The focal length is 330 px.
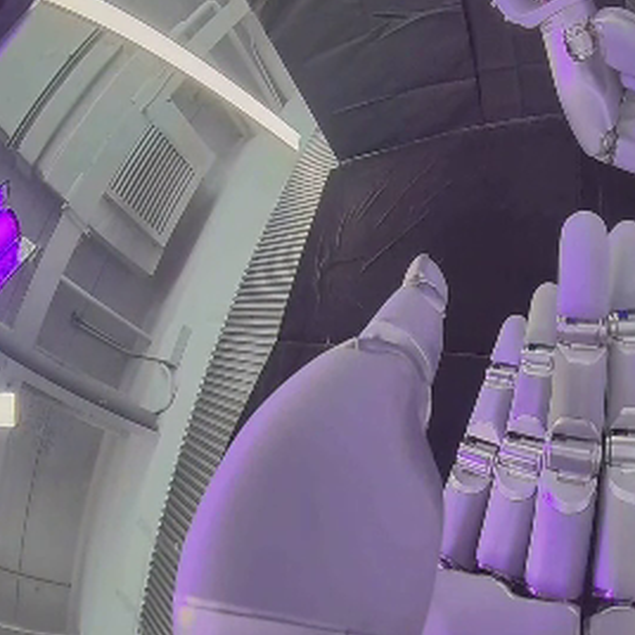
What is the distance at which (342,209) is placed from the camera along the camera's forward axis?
132.7cm

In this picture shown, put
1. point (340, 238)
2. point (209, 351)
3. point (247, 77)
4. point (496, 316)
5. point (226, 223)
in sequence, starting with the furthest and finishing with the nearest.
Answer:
1. point (247, 77)
2. point (226, 223)
3. point (209, 351)
4. point (340, 238)
5. point (496, 316)

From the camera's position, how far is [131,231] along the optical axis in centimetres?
194.1

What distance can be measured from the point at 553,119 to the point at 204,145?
2092mm

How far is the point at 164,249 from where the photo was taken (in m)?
2.149

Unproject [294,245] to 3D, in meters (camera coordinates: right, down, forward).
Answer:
(-0.104, -0.256, 1.451)

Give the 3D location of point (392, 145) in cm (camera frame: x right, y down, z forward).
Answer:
(28.8, -59.6, 130.2)

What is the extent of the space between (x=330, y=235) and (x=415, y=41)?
663mm

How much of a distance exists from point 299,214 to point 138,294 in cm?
126.5

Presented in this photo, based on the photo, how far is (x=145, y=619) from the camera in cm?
117.9

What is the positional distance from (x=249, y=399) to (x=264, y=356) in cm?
14.4

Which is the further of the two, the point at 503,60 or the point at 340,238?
the point at 340,238

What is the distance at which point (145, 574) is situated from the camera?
1277mm

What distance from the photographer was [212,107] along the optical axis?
2.222m

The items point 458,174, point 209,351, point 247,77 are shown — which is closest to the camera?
point 458,174

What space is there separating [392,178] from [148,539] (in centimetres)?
170.3

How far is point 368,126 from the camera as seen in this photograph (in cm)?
128.2

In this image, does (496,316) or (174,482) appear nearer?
(496,316)

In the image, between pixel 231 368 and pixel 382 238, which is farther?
pixel 231 368

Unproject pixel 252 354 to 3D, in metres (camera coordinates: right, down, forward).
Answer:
(-0.274, 0.117, 1.355)

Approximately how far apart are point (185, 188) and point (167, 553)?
1.746 meters

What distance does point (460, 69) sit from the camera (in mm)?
914

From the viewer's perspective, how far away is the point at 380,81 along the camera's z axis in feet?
3.613
